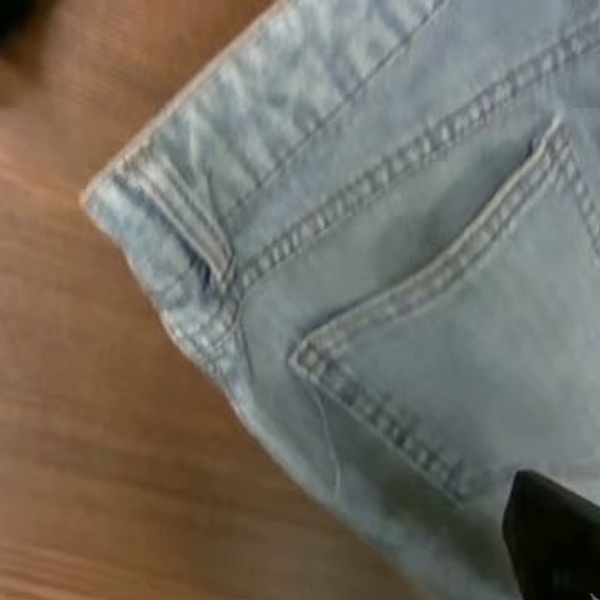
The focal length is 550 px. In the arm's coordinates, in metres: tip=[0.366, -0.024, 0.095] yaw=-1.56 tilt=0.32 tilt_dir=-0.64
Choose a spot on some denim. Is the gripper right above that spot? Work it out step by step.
Denim: at (440, 211)
Going straight down, the gripper lands at: (188, 338)
Gap right in the image ≈ 0.095 m
Gap up in the image ≈ 0.045 m
Image right, in the arm's axes = (cos(yaw), sin(yaw)) = (cos(-1.56), sin(-1.56)) = (0.011, -1.000)
Image up, in the arm's axes = (-sin(yaw), cos(yaw)) = (1.000, 0.011)
Move = gap right × image right + gap up × image up = 0.095 × (0.011, -1.000) + 0.045 × (1.000, 0.011) = (0.046, -0.095) m
Goal = tip + move = (0.366, -0.024) + (0.046, -0.095) = (0.412, -0.119) m
Distance to move = √(0.046² + (-0.095)²) = 0.106 m
Lined up (within 0.02 m)? 0.106 ≥ 0.02, so no
